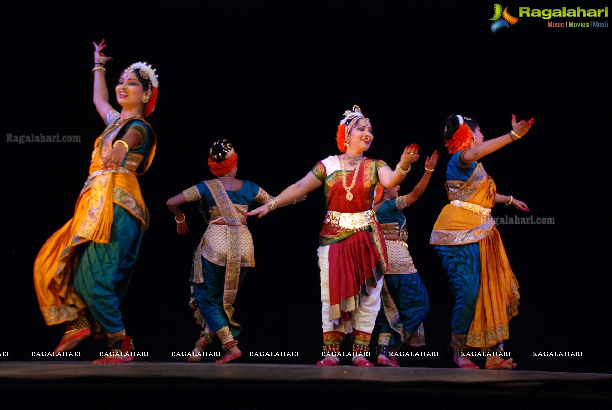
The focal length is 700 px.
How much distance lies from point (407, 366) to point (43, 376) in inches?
90.9

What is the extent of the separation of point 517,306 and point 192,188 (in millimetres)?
2409

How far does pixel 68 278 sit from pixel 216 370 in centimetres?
113

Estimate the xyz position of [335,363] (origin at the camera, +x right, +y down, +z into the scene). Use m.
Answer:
(0.18, 0.95, 4.19)

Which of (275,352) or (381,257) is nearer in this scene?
(381,257)

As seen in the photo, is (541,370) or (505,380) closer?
(505,380)

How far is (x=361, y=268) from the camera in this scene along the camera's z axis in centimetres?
420

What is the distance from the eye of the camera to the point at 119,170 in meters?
4.32

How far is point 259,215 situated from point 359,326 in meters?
0.90

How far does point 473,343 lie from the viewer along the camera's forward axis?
4320mm

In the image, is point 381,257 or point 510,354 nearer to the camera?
point 381,257

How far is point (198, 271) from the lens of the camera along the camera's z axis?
4.64m

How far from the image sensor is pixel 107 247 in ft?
13.8

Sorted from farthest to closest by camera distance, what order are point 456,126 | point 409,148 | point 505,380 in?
1. point 456,126
2. point 409,148
3. point 505,380

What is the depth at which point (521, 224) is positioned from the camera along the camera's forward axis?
5379 mm

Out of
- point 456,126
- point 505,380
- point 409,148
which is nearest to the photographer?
point 505,380

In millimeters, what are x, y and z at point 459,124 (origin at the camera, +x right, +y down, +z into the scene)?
(1019, -531, 4637)

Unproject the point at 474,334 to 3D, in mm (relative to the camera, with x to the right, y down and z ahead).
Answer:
(1047, 800, 4332)

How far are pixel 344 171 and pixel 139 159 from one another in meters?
1.30

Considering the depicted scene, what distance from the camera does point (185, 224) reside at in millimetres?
4750

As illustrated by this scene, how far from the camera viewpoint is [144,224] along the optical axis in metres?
4.39

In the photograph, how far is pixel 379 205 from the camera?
4871 mm

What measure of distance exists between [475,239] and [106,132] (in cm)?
243
